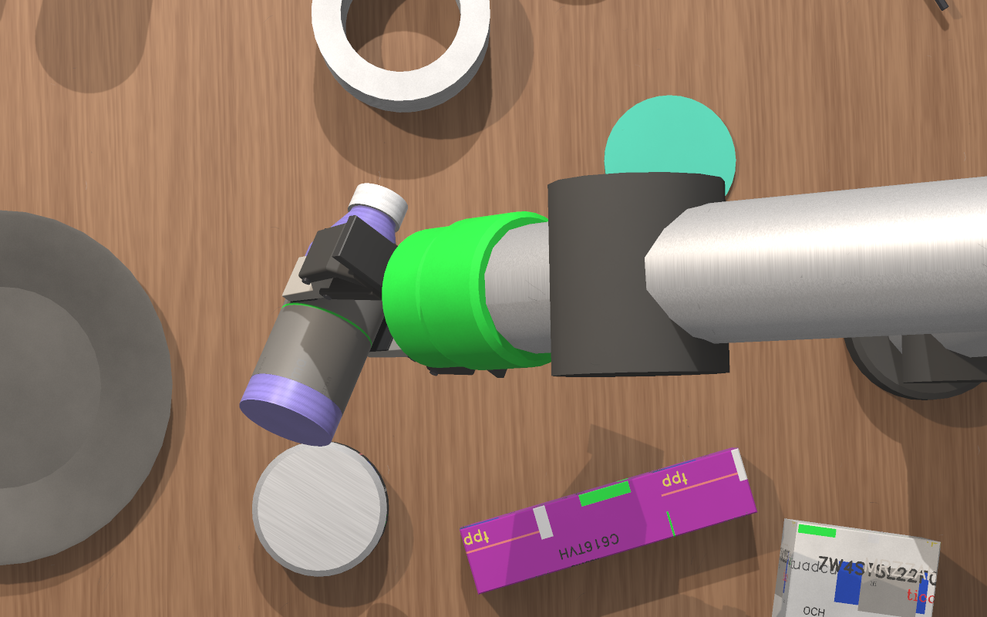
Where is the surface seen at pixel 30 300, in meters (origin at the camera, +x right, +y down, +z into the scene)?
(-0.299, -0.005, 1.329)

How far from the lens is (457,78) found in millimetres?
1294

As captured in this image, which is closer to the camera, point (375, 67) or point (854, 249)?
point (854, 249)

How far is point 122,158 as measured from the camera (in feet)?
4.391

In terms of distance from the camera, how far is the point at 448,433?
132.8cm

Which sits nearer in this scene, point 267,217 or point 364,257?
point 364,257

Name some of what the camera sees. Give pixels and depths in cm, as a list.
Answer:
- can (320, 508): 129.0 cm
- bottle (320, 345): 105.3 cm

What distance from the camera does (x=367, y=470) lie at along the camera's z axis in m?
1.292

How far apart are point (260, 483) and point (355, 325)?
0.261 meters

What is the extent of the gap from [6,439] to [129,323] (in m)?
0.110

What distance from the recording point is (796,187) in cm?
133.9

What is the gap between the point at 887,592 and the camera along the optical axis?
1.265 m

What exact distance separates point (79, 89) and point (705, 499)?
0.484 m

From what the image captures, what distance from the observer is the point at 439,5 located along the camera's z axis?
1.345 metres

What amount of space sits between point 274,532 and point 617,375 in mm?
414

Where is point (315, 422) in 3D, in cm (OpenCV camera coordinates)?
(-9.0, 5.8, 104.4)

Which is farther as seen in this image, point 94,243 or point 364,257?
point 94,243

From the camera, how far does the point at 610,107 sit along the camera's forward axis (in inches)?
52.80
